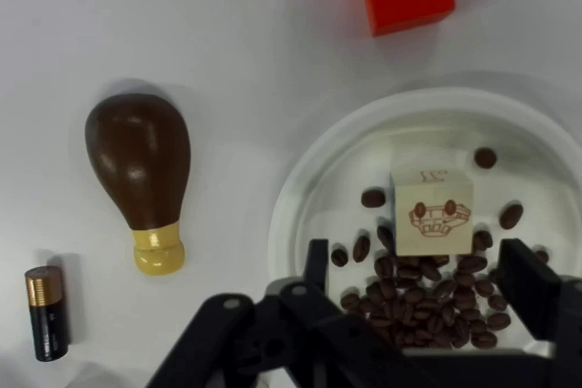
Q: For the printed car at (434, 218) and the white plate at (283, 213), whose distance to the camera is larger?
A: The white plate.
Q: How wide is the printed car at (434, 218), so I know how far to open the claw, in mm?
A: 12 millimetres.
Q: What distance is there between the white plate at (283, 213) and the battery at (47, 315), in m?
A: 0.132 metres.
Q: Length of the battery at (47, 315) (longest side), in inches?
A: 2.0 inches.
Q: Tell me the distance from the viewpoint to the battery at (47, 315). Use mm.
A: 206 millimetres.
